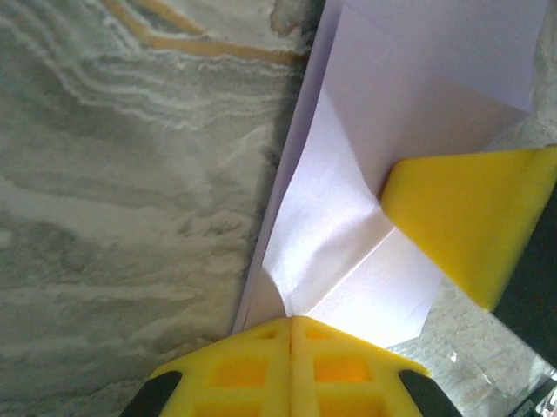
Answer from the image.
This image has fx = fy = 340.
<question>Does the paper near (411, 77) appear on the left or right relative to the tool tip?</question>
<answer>right</answer>
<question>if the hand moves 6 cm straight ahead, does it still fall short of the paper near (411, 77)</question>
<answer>no</answer>
